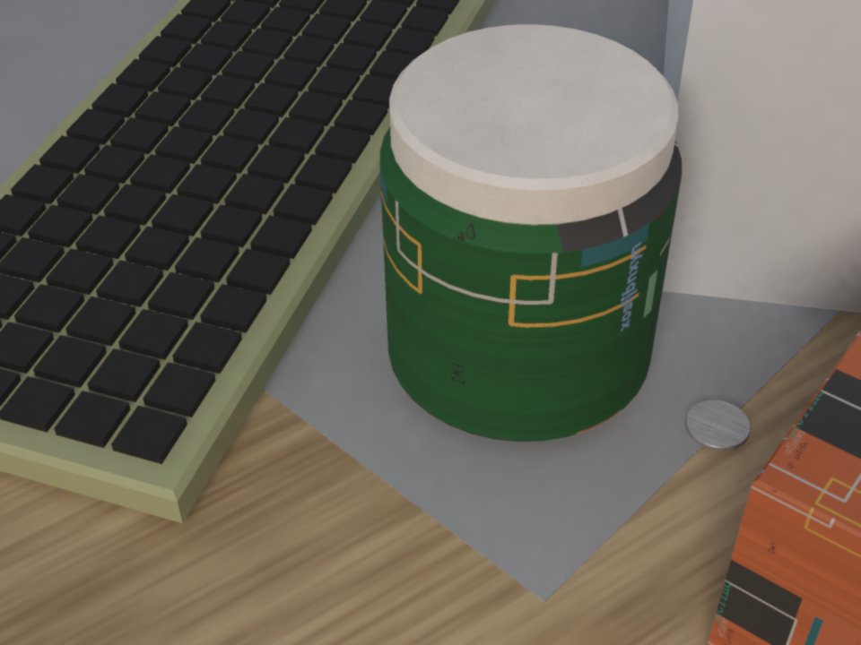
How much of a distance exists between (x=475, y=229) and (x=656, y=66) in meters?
0.241

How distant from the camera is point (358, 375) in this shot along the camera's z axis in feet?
1.304

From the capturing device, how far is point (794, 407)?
1.269ft

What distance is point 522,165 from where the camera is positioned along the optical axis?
0.311 m

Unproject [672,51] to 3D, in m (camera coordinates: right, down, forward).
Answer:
(0.090, -0.102, 0.459)

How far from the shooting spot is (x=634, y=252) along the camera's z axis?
0.329 m

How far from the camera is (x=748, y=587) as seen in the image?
0.972 feet

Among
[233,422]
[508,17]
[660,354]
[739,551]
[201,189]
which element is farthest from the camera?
[508,17]

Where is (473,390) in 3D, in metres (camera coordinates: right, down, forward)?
(0.013, 0.020, 0.357)

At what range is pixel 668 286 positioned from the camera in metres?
0.424

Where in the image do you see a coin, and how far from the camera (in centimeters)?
(717, 425), 37.8 centimeters

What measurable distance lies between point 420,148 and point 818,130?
13.2 cm

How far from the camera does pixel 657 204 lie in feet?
1.078

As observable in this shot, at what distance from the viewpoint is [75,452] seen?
35.7cm

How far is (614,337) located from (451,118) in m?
0.078

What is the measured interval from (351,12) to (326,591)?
0.283 meters

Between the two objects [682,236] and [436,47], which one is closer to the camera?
[436,47]

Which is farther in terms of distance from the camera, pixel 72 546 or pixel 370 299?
pixel 370 299
